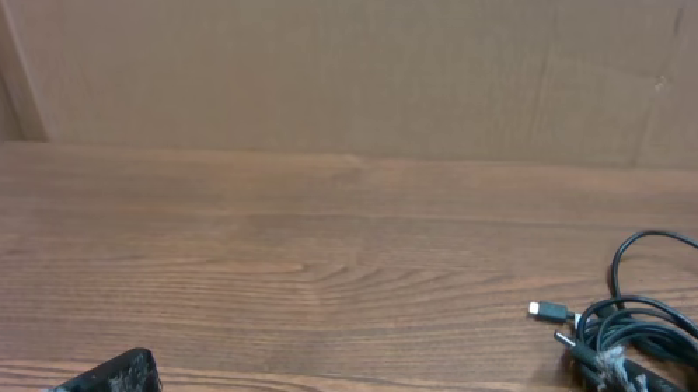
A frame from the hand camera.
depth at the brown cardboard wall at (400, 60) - 0.567 meters
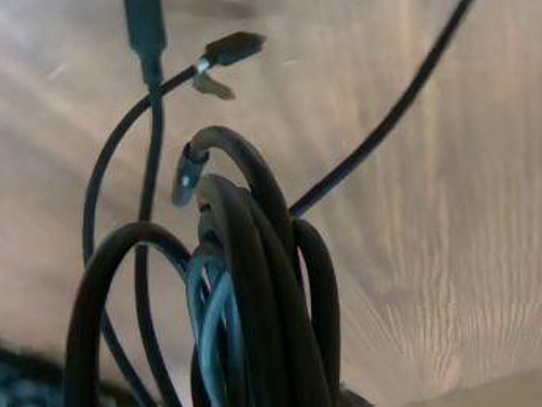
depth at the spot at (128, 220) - 0.323 meters
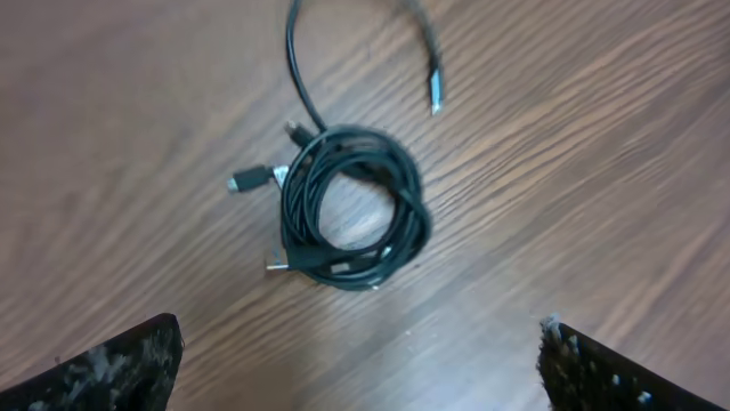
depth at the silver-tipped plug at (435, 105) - 0.276 meters
